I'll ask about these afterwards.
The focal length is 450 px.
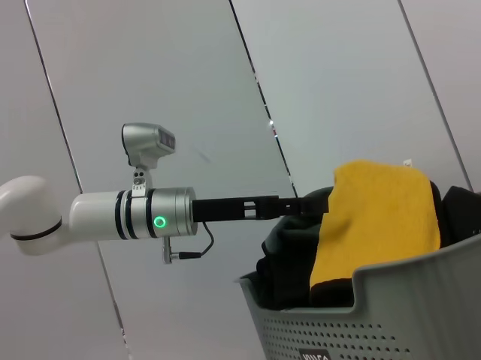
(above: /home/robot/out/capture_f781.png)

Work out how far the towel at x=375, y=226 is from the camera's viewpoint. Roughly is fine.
about 0.47 m
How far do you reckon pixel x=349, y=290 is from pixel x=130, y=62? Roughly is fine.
about 0.63 m
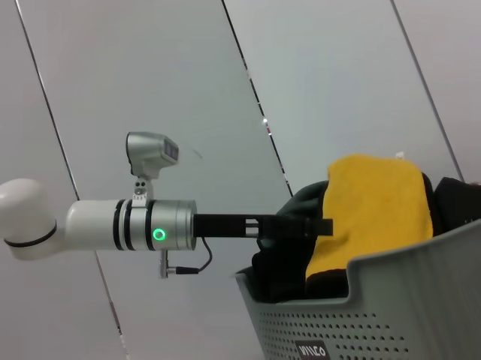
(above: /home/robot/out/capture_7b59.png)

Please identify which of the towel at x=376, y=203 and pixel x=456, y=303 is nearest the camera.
pixel x=456, y=303
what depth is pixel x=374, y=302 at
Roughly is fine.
about 0.39 m
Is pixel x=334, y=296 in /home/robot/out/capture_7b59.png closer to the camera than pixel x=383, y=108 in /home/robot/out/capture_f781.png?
yes
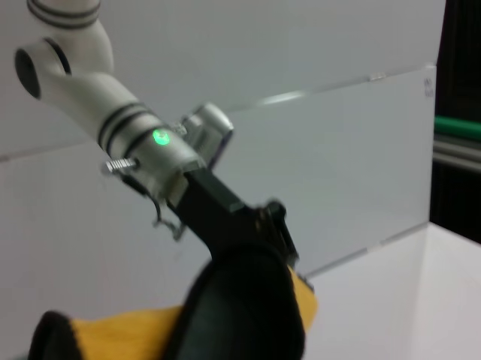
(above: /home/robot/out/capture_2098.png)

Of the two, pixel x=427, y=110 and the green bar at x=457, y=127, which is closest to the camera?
pixel x=427, y=110
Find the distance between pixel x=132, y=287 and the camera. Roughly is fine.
about 0.76 m
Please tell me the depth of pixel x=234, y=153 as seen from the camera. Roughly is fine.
about 0.79 m
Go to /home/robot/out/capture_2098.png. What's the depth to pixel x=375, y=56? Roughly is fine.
about 0.89 m
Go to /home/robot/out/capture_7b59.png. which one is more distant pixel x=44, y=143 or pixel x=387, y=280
pixel x=44, y=143
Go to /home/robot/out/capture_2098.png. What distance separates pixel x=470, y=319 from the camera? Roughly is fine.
about 0.81 m
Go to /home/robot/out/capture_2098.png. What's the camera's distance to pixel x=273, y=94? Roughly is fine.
about 0.80 m
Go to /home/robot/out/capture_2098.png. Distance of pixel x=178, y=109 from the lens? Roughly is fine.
about 0.72 m
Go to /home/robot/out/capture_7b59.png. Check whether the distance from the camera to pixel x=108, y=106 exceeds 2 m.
no
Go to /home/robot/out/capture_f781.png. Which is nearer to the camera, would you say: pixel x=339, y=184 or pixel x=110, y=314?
pixel x=339, y=184
